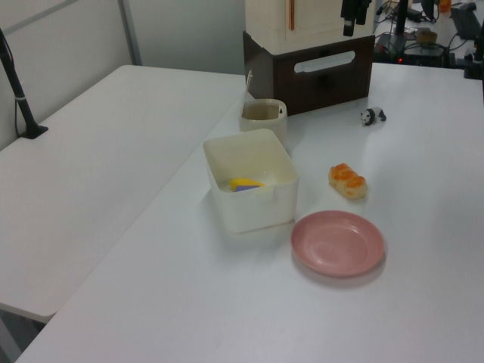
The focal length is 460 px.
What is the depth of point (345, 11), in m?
1.023
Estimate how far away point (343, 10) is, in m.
1.002
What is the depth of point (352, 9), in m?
0.991
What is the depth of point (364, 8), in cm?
109.1
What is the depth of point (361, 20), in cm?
110.7
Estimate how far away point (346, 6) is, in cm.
99.3
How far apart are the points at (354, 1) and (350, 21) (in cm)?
4.8
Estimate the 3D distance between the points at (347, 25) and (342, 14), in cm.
3.4
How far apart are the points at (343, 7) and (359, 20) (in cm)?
12.9
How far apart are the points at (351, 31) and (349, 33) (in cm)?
0.8
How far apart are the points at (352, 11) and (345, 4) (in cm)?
2.3
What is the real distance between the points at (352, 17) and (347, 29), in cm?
3.4
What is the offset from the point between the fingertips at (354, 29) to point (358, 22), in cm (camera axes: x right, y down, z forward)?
1.6, -2.8, 3.0
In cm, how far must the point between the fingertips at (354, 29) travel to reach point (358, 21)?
4.4
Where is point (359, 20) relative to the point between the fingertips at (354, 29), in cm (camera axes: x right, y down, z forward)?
1.9, -3.2, 2.5
